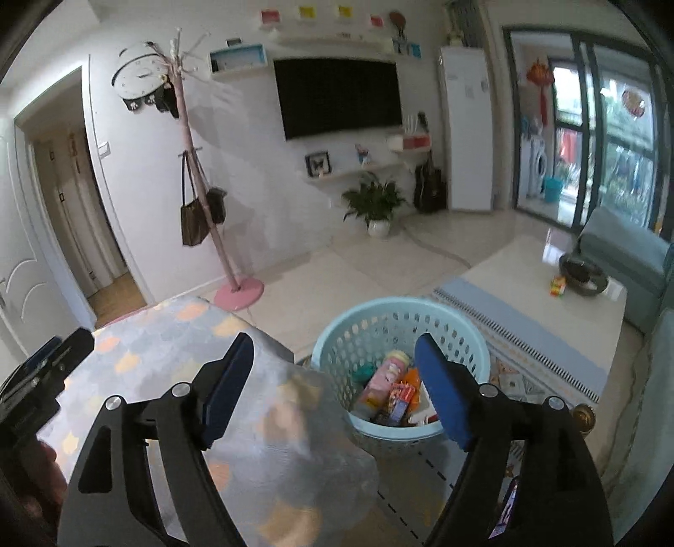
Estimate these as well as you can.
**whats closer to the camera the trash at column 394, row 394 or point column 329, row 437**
point column 329, row 437

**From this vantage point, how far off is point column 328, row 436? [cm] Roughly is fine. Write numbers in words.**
twenty-one centimetres

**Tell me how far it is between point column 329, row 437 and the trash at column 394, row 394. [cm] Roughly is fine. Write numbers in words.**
twenty-two centimetres

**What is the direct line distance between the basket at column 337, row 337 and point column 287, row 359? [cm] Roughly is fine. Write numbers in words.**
fifteen centimetres

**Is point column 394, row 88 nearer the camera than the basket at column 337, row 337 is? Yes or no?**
no

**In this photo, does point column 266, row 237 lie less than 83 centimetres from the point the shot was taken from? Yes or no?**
no

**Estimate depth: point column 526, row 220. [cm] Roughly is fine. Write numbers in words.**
two hundred fifteen centimetres

